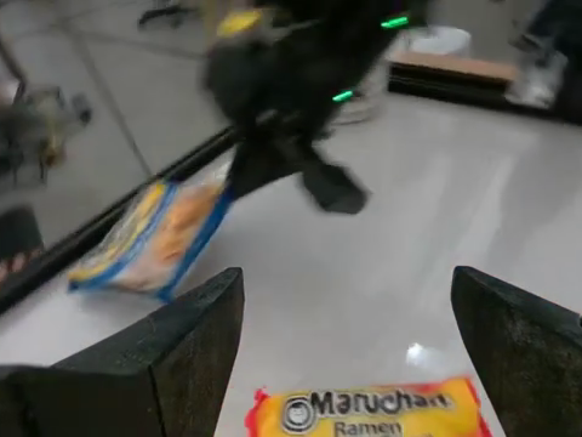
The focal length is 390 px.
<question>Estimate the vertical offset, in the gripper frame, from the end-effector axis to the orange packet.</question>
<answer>Down 12.0 centimeters</answer>
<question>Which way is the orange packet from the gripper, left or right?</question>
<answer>Right</answer>
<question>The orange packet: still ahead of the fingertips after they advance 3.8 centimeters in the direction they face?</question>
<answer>Yes</answer>
